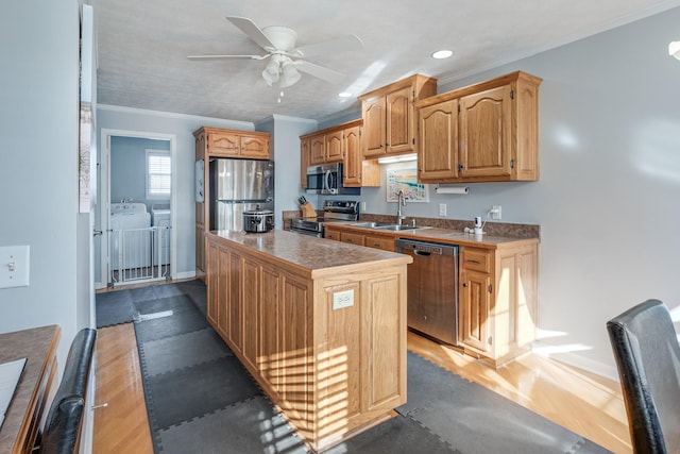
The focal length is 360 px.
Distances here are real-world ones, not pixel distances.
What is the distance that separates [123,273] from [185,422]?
174 inches

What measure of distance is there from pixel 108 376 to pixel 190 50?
2594 millimetres

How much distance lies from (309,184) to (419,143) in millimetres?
2285

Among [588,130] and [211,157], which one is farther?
[211,157]

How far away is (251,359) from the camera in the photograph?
8.23 ft

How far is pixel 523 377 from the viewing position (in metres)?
2.57

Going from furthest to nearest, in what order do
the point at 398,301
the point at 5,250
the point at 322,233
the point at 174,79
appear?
1. the point at 322,233
2. the point at 174,79
3. the point at 398,301
4. the point at 5,250

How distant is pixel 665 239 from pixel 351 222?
3.06 meters

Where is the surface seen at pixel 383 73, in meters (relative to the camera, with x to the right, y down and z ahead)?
(0.42, -1.50, 3.52)

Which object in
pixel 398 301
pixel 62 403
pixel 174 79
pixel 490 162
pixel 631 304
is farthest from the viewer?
pixel 174 79

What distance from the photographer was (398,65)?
129 inches

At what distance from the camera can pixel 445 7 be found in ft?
7.53

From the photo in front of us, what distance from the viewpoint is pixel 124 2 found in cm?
224

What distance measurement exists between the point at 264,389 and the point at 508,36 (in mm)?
3078

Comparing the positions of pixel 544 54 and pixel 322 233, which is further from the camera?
pixel 322 233

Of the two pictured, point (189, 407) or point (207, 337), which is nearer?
point (189, 407)

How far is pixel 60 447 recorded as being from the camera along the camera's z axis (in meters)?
0.48

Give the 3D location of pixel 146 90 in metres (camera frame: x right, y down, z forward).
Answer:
(-2.23, -1.56, 4.12)

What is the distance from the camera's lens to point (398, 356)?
2055mm

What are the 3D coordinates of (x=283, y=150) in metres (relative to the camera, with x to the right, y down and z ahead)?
(-0.87, -1.17, 5.51)

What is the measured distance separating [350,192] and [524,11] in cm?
306

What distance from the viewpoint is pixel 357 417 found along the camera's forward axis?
1904 mm

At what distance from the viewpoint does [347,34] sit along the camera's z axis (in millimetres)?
2674
